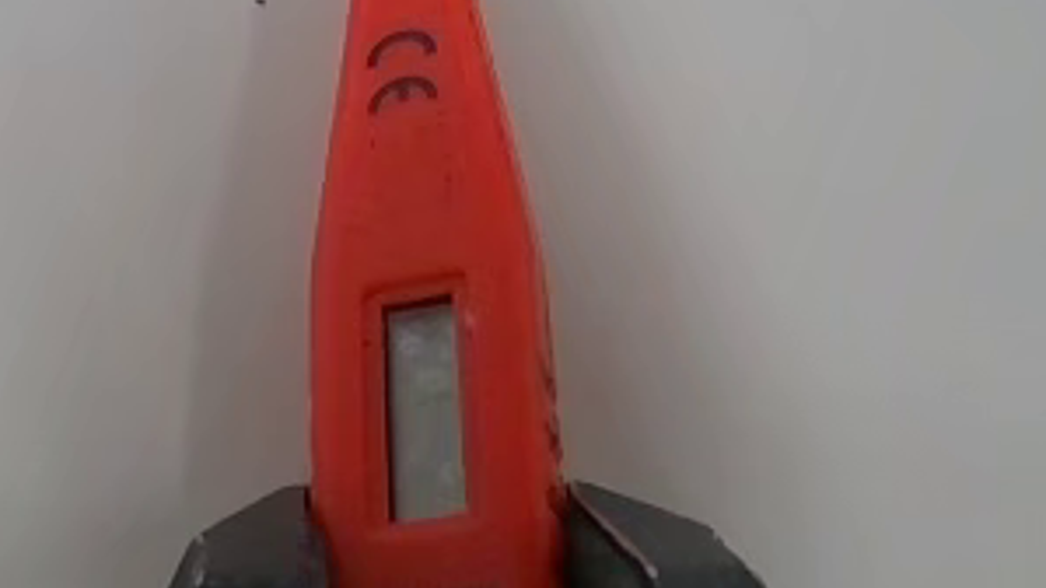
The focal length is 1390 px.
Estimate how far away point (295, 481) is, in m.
0.100
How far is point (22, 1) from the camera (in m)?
0.120
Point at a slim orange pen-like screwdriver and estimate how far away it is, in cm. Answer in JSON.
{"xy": [421, 148], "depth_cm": 10.1}
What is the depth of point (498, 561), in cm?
8.6
